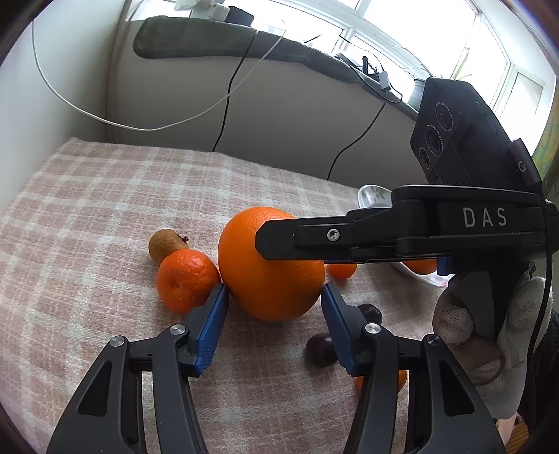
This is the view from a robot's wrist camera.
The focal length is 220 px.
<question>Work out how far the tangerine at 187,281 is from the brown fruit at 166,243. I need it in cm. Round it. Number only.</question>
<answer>4</answer>
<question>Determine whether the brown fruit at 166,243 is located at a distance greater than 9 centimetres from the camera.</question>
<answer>Yep.</answer>
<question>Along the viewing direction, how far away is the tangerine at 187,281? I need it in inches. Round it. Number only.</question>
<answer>4</answer>
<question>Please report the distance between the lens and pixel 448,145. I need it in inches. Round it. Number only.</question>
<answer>3</answer>
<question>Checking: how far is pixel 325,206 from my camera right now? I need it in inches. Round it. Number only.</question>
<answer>11</answer>
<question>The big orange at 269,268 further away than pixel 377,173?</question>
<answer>Nope.</answer>
